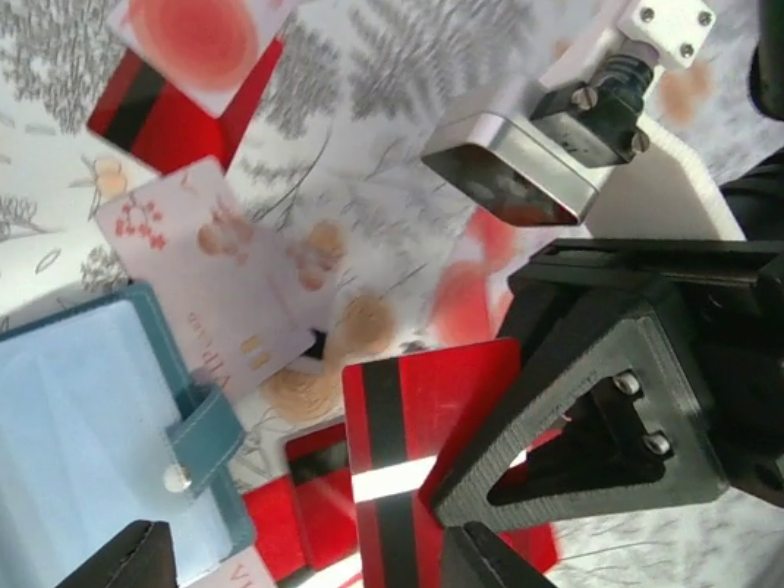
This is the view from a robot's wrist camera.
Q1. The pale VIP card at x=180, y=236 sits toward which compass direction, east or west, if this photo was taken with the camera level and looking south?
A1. East

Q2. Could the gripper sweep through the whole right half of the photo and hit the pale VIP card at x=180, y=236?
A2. No

